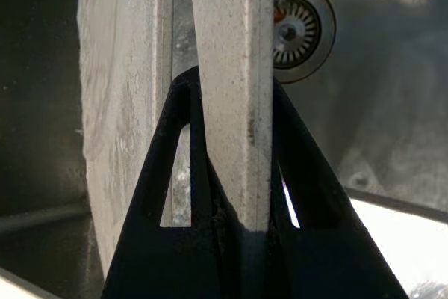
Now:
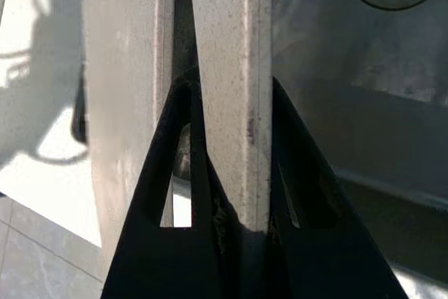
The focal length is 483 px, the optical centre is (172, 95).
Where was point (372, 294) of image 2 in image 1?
on the gripper
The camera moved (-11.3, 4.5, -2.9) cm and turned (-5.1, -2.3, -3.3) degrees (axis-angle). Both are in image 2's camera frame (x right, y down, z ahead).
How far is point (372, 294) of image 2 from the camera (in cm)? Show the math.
Same point in image 1: it moves with the camera, so can't triangulate
Depth by eye ≈ 7.4 cm
